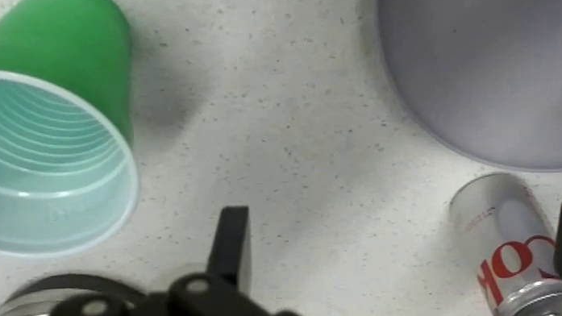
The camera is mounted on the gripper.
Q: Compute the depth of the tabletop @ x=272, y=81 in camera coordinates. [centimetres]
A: 34.3 centimetres
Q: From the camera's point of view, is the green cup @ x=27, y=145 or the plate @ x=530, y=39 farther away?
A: The plate
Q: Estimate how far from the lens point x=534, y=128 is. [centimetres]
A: 36.9 centimetres
